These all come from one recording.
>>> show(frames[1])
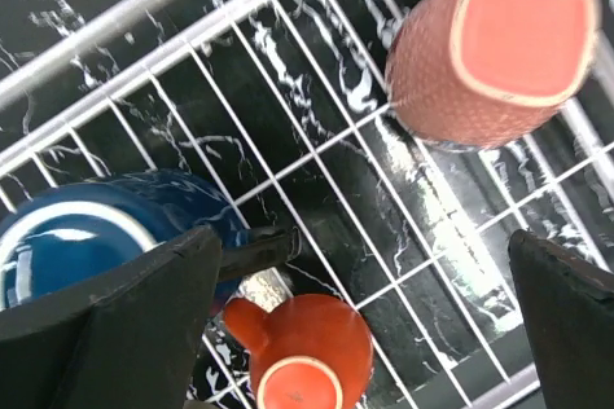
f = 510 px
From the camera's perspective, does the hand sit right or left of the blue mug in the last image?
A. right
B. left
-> A.
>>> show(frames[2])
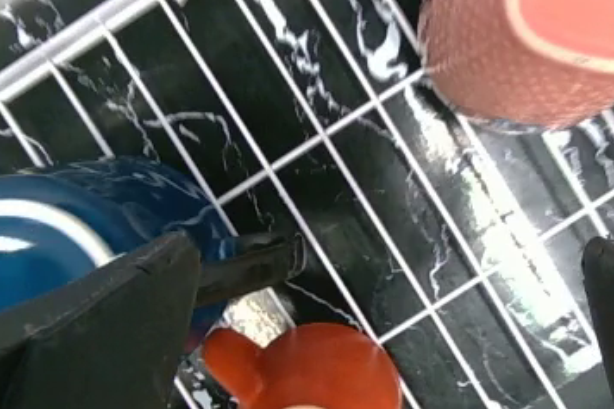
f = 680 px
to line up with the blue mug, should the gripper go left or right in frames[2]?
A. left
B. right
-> A.
